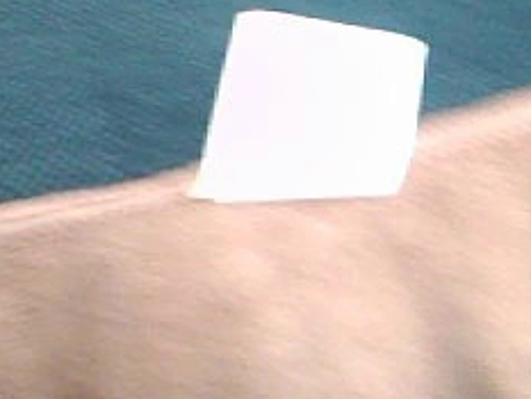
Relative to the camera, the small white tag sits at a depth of 21.4 cm.
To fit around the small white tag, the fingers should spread 3.9 cm.
